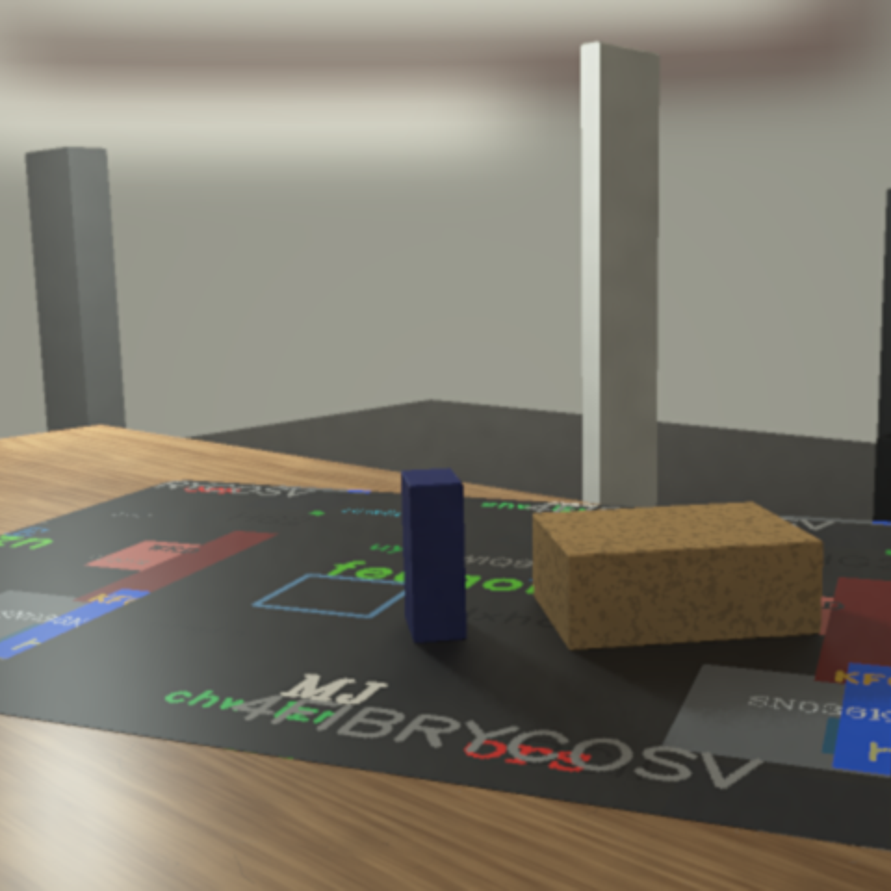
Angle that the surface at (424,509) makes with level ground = 90 degrees
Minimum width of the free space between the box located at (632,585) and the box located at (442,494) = 42 mm
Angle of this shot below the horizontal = 10 degrees
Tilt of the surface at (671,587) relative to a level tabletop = 90 degrees
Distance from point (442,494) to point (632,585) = 91 mm
